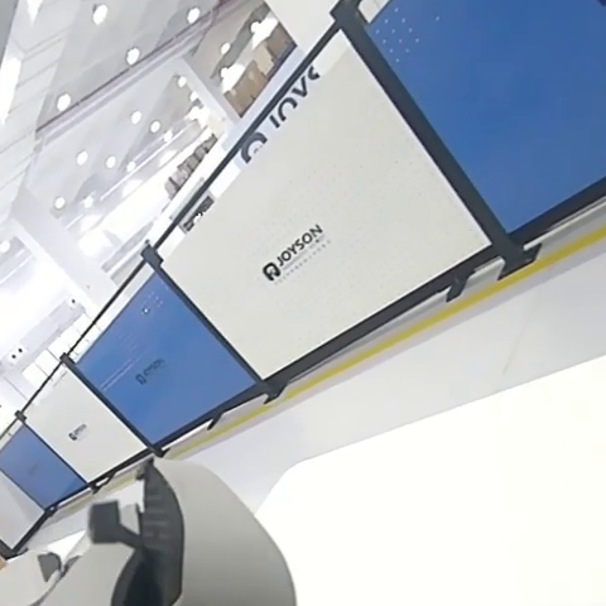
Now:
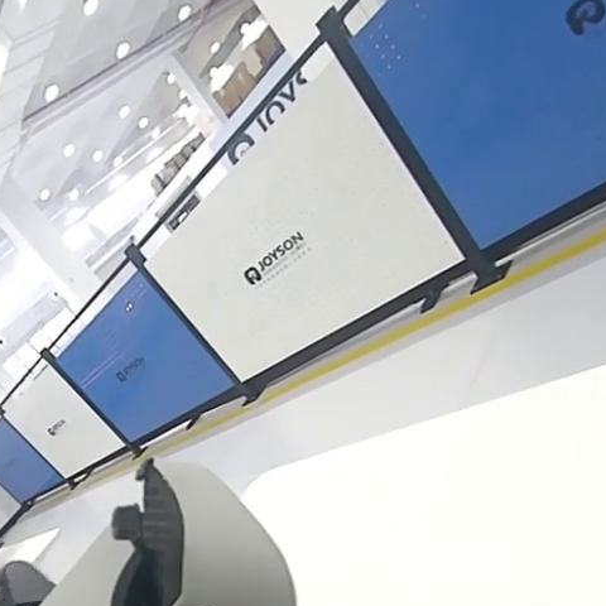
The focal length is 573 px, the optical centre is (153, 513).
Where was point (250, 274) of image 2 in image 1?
[269, 270]
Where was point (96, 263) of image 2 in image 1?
[112, 268]
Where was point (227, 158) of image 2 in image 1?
[240, 157]
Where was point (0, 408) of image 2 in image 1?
[21, 415]
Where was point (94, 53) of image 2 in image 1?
[104, 61]
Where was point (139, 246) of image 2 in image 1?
[155, 248]
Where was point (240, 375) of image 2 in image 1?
[261, 372]
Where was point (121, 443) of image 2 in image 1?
[142, 446]
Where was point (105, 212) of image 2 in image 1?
[120, 218]
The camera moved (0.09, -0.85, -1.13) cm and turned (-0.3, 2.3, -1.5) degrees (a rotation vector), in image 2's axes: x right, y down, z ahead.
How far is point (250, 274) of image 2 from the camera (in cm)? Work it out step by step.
Same point in image 1: (269, 270)
Lens distortion: small
Without the rotation = (269, 270) rotated by (0.3, -2.3, 1.5) degrees = (252, 271)
Parallax in y = 271 - 274 = -3 px, too small to triangulate
Depth by eye ~ 275.9 cm
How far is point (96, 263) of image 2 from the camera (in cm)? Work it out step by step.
Same point in image 1: (112, 268)
Lens distortion: small
Without the rotation = (112, 268) rotated by (0.3, -2.3, 1.5) degrees = (95, 262)
Parallax in x = 95 - 96 = -1 px, too small to triangulate
Depth by eye ~ 692.8 cm
